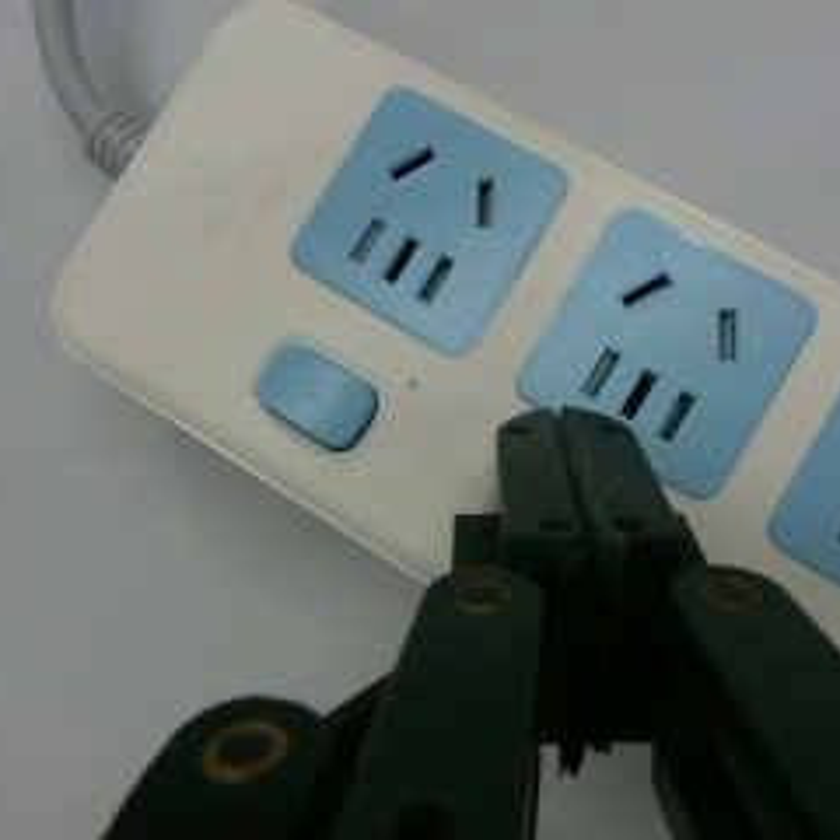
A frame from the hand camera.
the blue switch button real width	11 mm
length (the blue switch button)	18 mm
